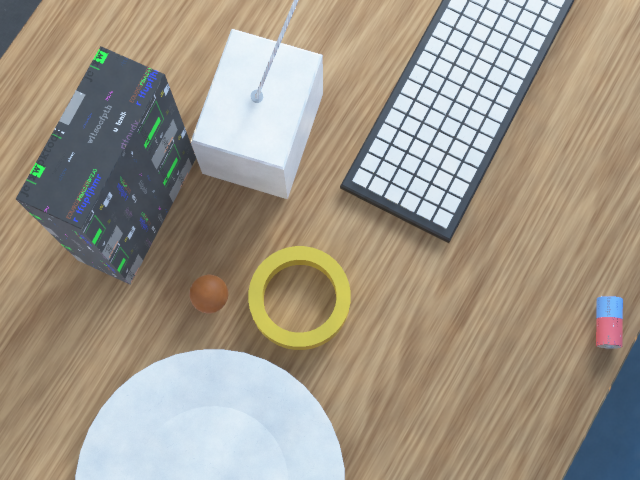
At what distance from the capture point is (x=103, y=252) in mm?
974

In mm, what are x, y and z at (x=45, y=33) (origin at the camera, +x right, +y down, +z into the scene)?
(-306, -230, 1182)

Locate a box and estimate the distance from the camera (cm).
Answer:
(111,166), 90.1 cm

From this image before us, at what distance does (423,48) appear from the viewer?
1.160 meters

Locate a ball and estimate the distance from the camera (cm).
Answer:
(208, 294), 106.9 cm

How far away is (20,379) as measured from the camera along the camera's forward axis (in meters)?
1.088

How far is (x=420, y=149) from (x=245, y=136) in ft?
0.660

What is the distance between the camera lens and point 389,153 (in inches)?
44.39

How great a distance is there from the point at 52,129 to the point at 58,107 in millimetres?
26

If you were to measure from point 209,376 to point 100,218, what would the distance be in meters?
0.233

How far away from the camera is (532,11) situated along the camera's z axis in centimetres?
116.7

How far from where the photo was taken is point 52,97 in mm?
1164

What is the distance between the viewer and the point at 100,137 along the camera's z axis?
2.978 ft

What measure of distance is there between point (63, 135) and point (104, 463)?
345 millimetres

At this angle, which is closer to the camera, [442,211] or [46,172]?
[46,172]

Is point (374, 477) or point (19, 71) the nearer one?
point (374, 477)

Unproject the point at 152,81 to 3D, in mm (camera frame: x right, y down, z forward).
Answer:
(-145, -138, 920)

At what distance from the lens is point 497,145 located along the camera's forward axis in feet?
3.714

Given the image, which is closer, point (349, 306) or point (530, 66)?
point (349, 306)
